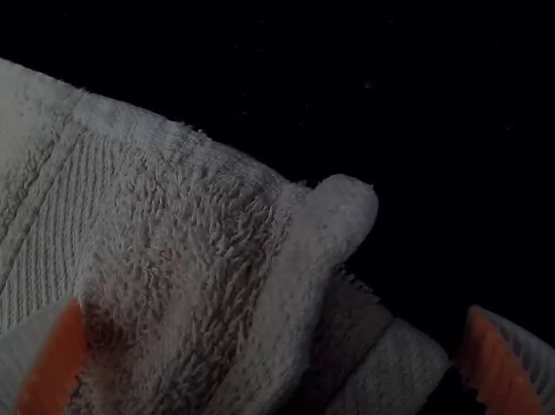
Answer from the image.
So how far away from us is pixel column 256, row 175 in this picture in inches?

5.0 inches

I'd like to know which is nearer the camera: pixel column 349, row 341 or pixel column 11, row 253.

pixel column 349, row 341

Give the depth of pixel column 38, row 215 relative to the camera. [inches]

5.4 inches

